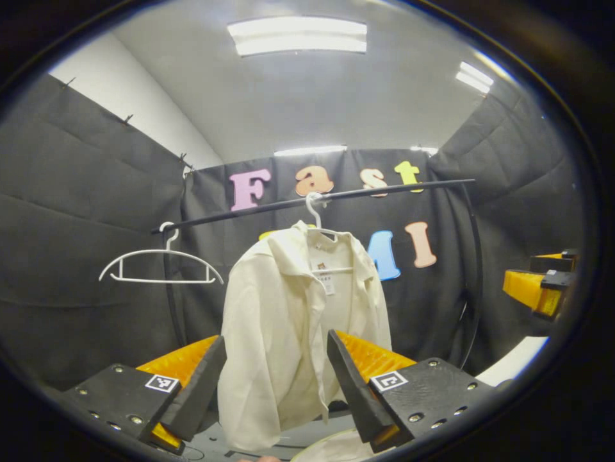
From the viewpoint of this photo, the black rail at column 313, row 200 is 46.8 cm away.
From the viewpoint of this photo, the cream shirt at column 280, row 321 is 31.9 cm away.
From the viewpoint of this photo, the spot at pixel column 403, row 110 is 189.3 cm away.
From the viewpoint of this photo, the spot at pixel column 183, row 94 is 152.5 cm away.
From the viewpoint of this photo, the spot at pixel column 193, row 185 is 129.1 cm away.
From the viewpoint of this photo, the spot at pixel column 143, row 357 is 51.4 cm away.
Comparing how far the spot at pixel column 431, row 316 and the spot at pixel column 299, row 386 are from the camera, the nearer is the spot at pixel column 299, row 386.
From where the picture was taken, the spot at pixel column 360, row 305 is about 43.8 cm away.
